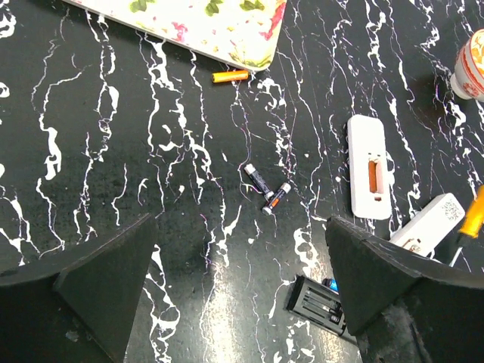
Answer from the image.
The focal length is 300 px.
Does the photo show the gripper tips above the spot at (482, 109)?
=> no
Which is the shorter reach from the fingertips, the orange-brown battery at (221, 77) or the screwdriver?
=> the orange-brown battery
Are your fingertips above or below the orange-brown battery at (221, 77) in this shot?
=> below
